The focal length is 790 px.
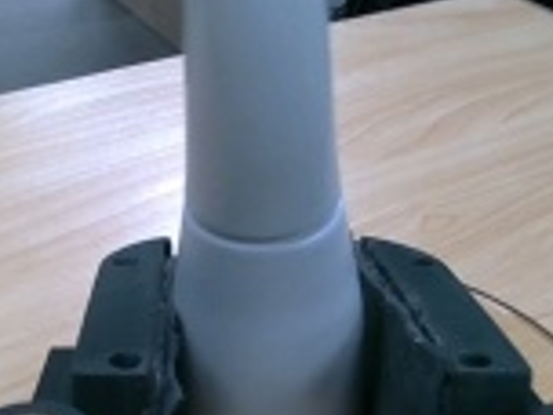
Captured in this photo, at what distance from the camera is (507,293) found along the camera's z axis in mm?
314

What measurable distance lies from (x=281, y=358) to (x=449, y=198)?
0.284 metres

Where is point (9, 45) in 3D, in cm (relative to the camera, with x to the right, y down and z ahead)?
(-56.6, -34.1, 163.8)

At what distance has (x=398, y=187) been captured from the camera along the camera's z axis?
365 millimetres

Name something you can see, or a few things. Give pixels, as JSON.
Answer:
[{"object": "white brush", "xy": [252, 154]}]

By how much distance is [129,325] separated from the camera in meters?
0.082

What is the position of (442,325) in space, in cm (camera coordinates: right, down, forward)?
(1.7, 1.2, 8.4)

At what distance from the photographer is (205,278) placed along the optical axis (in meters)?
0.088

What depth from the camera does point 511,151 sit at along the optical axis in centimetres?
40.1

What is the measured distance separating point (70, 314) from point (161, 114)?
14.6 cm

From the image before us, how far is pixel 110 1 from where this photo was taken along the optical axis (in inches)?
73.69

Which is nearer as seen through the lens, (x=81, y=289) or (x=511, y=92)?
(x=81, y=289)

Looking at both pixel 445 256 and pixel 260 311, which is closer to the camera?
pixel 260 311

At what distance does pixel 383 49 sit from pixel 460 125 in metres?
0.090

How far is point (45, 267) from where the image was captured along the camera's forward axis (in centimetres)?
29.3

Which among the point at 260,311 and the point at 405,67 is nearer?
the point at 260,311

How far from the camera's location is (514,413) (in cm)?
7.7

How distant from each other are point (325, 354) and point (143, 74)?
0.352 m
